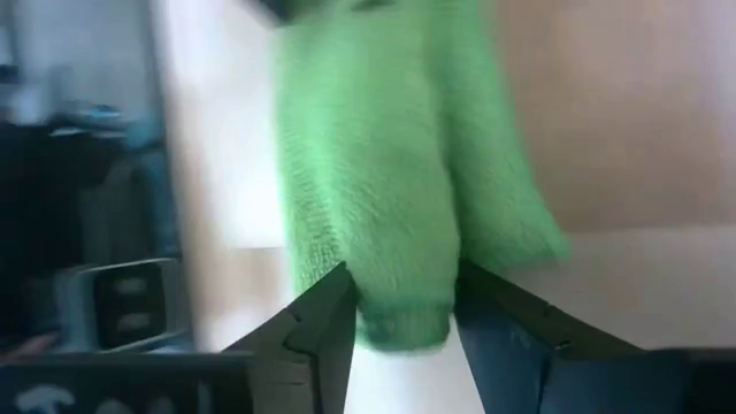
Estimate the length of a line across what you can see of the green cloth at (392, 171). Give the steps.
True size: about 6.7 cm
Edge pixels: (283, 183), (524, 157)
Size in pixels = sqrt((524 - 283)^2 + (183 - 157)^2) = 242 px
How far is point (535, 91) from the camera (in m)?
0.088
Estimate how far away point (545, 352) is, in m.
0.060
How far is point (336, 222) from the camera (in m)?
0.098
